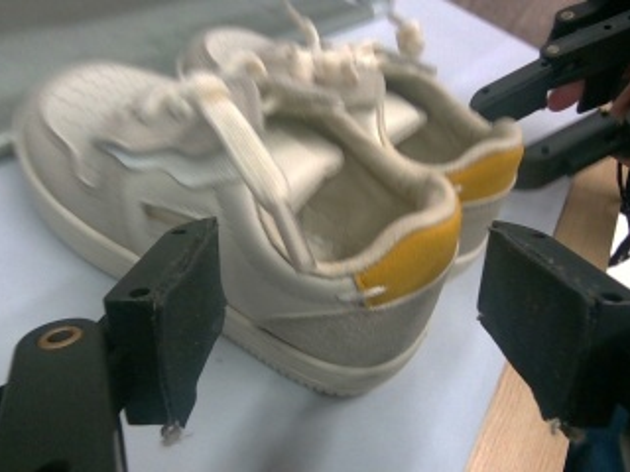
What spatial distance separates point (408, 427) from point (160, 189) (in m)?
0.108

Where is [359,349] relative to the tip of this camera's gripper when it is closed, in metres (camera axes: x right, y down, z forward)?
(0.004, 0.025, 0.010)

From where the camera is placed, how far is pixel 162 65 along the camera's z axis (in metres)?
0.226

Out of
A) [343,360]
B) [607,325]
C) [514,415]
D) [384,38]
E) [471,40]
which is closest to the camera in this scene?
[607,325]

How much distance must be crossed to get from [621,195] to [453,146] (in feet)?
0.574

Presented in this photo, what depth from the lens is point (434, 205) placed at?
0.100 metres

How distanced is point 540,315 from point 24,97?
0.694 feet

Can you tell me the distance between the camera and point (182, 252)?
81 mm

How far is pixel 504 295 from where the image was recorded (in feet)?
0.293

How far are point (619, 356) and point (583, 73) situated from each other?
0.182 m

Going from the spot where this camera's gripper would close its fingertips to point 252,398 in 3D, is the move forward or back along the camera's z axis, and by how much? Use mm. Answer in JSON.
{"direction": "forward", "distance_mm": 19}

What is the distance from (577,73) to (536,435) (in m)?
0.161

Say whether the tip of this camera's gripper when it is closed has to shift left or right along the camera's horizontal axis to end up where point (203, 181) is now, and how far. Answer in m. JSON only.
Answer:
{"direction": "left", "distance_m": 0.038}

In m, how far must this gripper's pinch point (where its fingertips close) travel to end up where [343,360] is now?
0.033

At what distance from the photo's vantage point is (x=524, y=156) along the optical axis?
16.7 centimetres

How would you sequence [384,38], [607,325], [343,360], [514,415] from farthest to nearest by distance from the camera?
[384,38] → [514,415] → [343,360] → [607,325]

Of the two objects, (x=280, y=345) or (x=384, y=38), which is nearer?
(x=280, y=345)

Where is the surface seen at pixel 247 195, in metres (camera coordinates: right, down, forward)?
(-0.016, -0.010, 0.103)

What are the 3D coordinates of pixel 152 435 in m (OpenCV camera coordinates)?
(-0.046, 0.056, 0.119)

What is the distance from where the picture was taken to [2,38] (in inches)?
8.07

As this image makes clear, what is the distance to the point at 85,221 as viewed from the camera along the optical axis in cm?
14.0

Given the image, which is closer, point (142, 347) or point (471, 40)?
point (142, 347)

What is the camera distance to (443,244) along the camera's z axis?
9.6 centimetres

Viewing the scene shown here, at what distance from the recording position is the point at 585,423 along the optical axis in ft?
0.230

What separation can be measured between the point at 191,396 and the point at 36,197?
109 millimetres

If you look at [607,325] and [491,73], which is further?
[491,73]

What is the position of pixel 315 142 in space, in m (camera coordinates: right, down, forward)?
(0.000, -0.030, 0.136)
